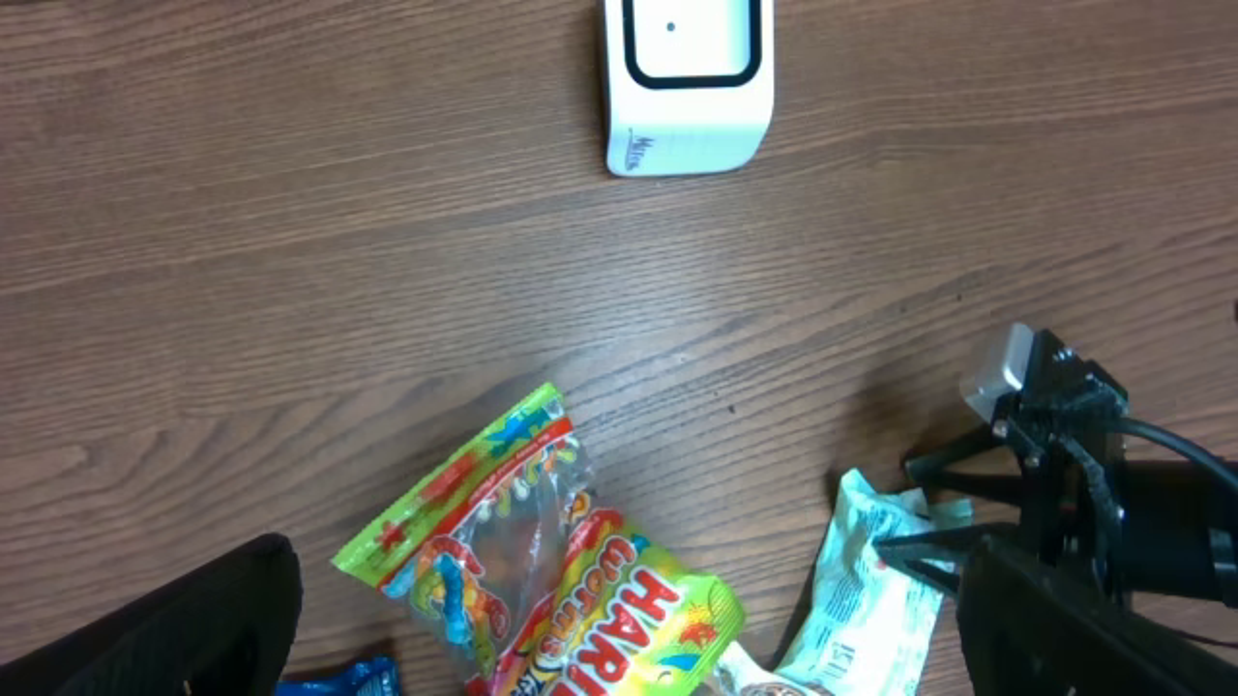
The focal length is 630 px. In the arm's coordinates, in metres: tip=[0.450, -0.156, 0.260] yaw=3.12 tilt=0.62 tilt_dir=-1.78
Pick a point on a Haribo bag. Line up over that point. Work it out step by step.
Haribo bag: at (569, 611)
Going straight down, the gripper lands at: (558, 485)
Offset right in the image ≈ 0.006 m
Offset up in the image ≈ -0.057 m
Image right, in the arm's axes = (cos(yaw), sin(yaw)) = (cos(3.12), sin(3.12)) = (-1.000, 0.022)
Image up, in the arm's axes = (-sin(yaw), cos(yaw)) = (-0.022, -1.000)
Move = offset right * image right + offset up * image up = 0.006 * (-1.000, 0.022) + (-0.057) * (-0.022, -1.000) = (-0.005, 0.057) m
Goal = tip + move = (0.450, -0.156) + (-0.005, 0.057) = (0.445, -0.099) m
Length of the move = sqrt((-0.005)^2 + 0.057^2) = 0.057 m
Lined up before the move (within 0.02 m)? 0.057 >= 0.02, so no
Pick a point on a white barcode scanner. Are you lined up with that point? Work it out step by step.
White barcode scanner: at (689, 47)
Going straight down, the gripper lands at: (558, 485)
Offset right in the image ≈ 0.060 m
Offset up in the image ≈ 0.223 m
Image right, in the arm's axes = (cos(yaw), sin(yaw)) = (cos(3.12), sin(3.12)) = (-1.000, 0.022)
Image up, in the arm's axes = (-sin(yaw), cos(yaw)) = (-0.022, -1.000)
Move = offset right * image right + offset up * image up = 0.060 * (-1.000, 0.022) + 0.223 * (-0.022, -1.000) = (-0.065, -0.222) m
Goal = tip + move = (0.450, -0.156) + (-0.065, -0.222) = (0.385, -0.378) m
Length of the move = sqrt((-0.065)^2 + (-0.222)^2) = 0.231 m
Lined up (within 0.02 m)? 0.231 >= 0.02, so no
